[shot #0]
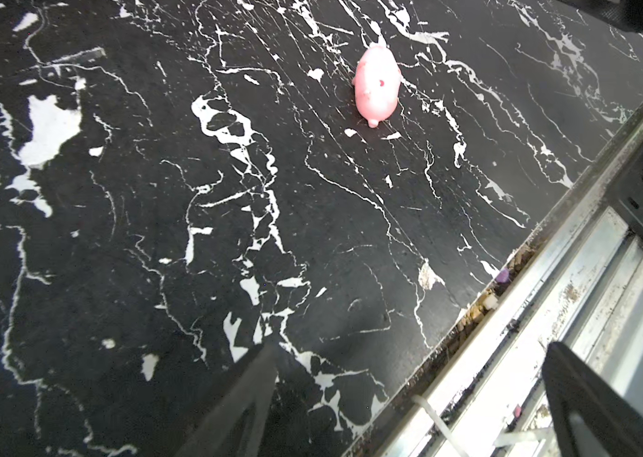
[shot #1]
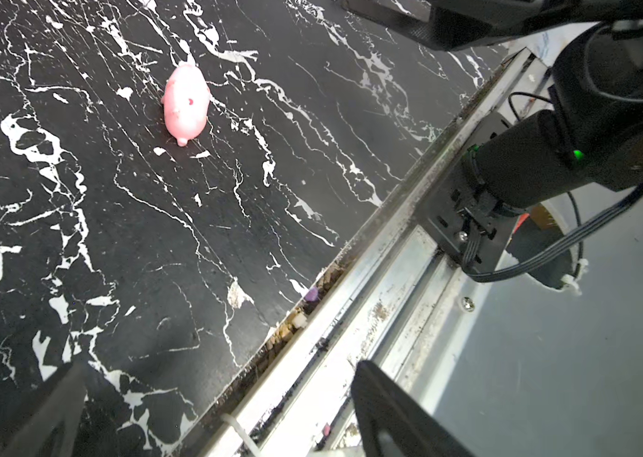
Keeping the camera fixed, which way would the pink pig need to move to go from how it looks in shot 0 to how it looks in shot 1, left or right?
Left.
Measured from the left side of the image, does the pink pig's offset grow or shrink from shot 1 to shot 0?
Grow.
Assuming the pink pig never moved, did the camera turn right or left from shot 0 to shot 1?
Right.
